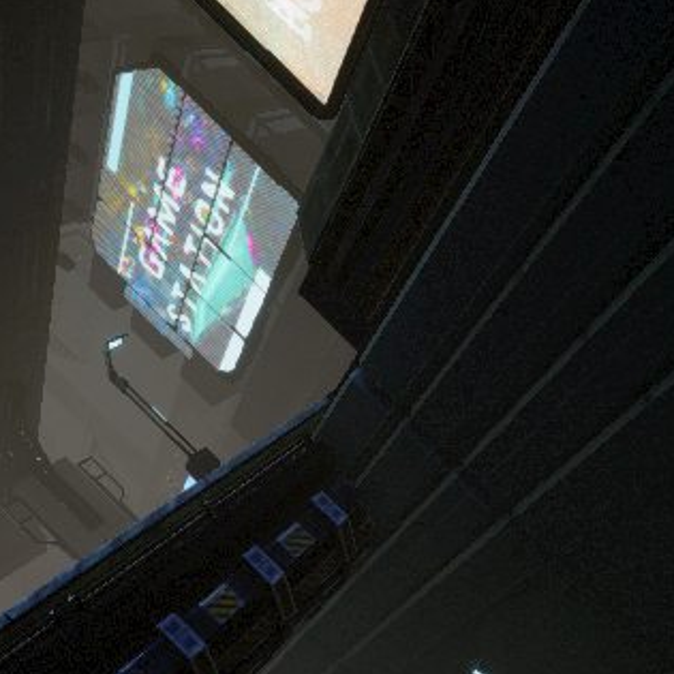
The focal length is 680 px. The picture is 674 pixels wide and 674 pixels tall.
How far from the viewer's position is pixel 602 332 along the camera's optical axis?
6.74 m

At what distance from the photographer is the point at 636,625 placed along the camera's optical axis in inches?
313

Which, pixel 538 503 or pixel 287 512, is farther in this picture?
pixel 287 512

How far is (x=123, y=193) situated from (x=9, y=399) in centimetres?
850

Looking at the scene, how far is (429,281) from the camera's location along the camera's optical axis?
25.9 ft

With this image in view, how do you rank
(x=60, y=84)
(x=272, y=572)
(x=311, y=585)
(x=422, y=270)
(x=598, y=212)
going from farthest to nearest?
(x=60, y=84) > (x=311, y=585) > (x=272, y=572) > (x=422, y=270) > (x=598, y=212)

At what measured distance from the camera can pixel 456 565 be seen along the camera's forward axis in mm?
9377

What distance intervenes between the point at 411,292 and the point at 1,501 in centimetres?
2749

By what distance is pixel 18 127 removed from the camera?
19.1 meters

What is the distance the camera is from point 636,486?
705cm

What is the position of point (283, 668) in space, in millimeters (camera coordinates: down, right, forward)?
(7002, -1162, 13861)

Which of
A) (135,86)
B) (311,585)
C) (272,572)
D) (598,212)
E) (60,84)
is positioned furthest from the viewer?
(135,86)

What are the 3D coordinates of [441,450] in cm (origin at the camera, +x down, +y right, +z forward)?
(151, 140, 891)

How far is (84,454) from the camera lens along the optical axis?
51.0 metres

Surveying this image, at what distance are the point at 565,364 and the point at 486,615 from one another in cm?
468

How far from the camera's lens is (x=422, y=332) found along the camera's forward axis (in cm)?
823

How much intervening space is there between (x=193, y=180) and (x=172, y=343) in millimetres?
7345

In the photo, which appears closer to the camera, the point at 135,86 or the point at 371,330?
the point at 371,330

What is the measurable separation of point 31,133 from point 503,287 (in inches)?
609

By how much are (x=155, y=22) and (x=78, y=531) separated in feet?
56.4

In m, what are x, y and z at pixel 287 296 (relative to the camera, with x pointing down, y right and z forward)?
(-1.24, -1.54, 25.35)

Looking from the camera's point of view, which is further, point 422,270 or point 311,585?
point 311,585

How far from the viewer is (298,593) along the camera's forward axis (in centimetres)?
891
